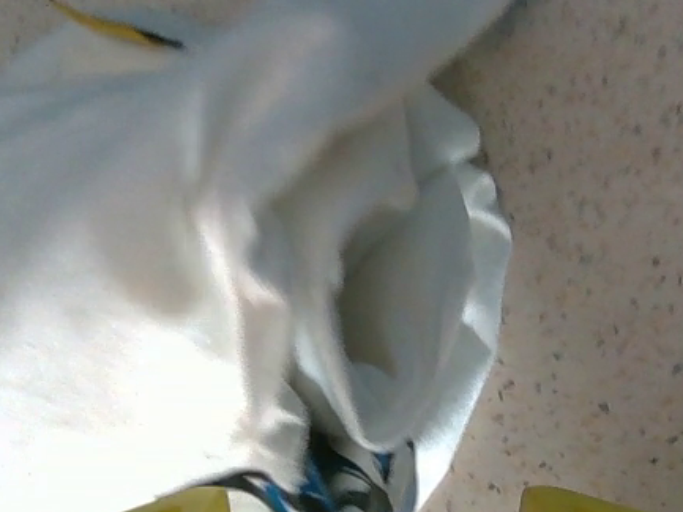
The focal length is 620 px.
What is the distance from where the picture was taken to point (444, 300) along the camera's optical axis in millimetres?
141

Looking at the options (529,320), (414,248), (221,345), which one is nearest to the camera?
(221,345)

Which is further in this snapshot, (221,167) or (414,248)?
(414,248)

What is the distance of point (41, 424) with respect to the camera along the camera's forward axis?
12.8cm

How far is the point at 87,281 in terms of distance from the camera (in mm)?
116

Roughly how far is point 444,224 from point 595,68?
7.2 cm

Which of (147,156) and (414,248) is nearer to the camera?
(147,156)

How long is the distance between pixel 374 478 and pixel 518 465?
0.210ft

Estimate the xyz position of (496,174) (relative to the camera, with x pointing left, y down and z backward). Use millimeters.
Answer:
(-47, -25, -186)

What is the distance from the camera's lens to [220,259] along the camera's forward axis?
0.104 metres

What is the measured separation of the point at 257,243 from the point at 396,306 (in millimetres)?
43

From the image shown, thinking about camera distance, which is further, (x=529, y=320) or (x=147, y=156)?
(x=529, y=320)

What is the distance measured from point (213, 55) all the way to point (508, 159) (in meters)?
0.098

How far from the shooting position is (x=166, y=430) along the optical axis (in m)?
0.116

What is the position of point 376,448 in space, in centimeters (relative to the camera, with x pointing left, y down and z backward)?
(-0.7, 3.6, -11.5)

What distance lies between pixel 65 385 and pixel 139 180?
0.142ft

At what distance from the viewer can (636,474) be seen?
14.9 cm

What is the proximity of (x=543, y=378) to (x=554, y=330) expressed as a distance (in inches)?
0.54

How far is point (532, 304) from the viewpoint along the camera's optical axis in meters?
0.172

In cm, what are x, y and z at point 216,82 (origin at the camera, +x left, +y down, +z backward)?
(2.3, -3.2, -11.7)

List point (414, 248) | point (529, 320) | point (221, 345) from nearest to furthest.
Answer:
1. point (221, 345)
2. point (414, 248)
3. point (529, 320)

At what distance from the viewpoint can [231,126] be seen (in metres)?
0.113

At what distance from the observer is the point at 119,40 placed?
0.202 m
